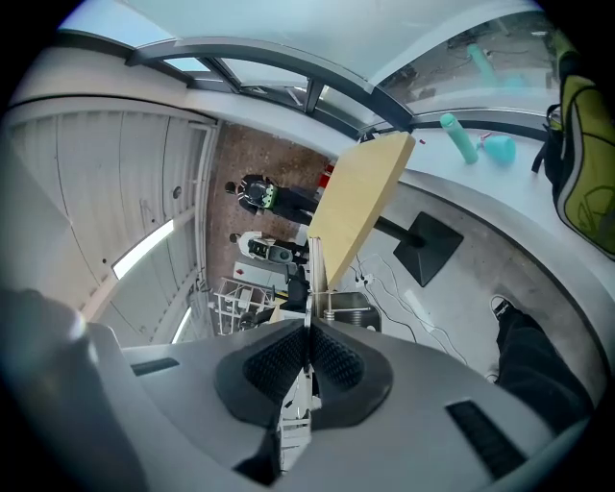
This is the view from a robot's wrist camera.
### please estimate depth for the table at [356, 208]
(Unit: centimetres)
48.9 cm

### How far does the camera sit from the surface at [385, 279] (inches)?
44.7 in

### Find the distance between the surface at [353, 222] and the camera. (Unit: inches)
19.0 in

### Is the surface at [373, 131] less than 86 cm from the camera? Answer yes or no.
no

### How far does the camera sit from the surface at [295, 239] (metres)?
3.597 m

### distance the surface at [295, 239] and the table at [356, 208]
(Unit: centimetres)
314.7 cm

